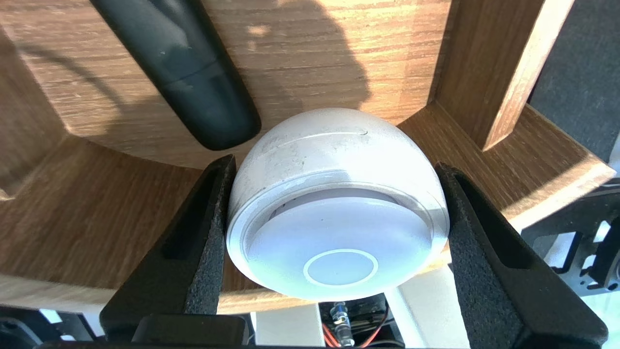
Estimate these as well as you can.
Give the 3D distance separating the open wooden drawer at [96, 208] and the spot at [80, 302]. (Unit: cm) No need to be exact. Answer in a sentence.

Going straight from the open wooden drawer at [96, 208] to the spot at [80, 302] covers 5 centimetres.

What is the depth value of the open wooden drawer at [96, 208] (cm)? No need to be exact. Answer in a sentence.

Seen from the camera, the open wooden drawer at [96, 208] lies at a depth of 18 centimetres.

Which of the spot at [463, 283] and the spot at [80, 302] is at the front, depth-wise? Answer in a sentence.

Between the spot at [463, 283] and the spot at [80, 302], the lens is nearest to the spot at [463, 283].

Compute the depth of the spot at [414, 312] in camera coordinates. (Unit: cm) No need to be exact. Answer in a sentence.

The estimated depth of the spot at [414, 312] from the camera is 21 centimetres.

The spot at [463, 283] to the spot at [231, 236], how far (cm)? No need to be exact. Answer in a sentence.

The distance separating the spot at [463, 283] and the spot at [231, 236] is roughly 7 centimetres.

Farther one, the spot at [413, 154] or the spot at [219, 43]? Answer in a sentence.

Between the spot at [413, 154] and the spot at [219, 43], the object deeper in the scene is the spot at [219, 43].

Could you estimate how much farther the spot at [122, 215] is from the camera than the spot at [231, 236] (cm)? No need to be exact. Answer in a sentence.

In this image, the spot at [122, 215] is behind the spot at [231, 236] by roughly 8 centimetres.

